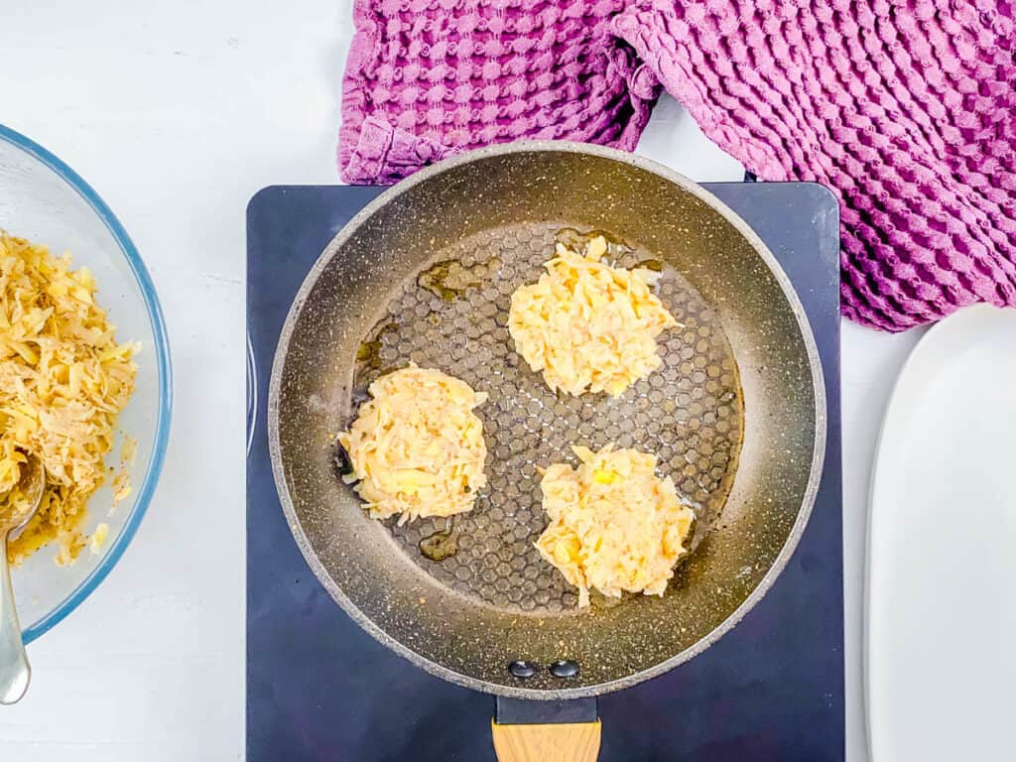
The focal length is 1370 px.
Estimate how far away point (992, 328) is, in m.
0.74
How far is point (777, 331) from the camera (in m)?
0.70
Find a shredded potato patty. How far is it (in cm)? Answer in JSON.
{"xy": [589, 323], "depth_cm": 70.4}
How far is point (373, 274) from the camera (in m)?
0.71
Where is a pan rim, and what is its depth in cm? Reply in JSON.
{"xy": [637, 165], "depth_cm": 66.3}
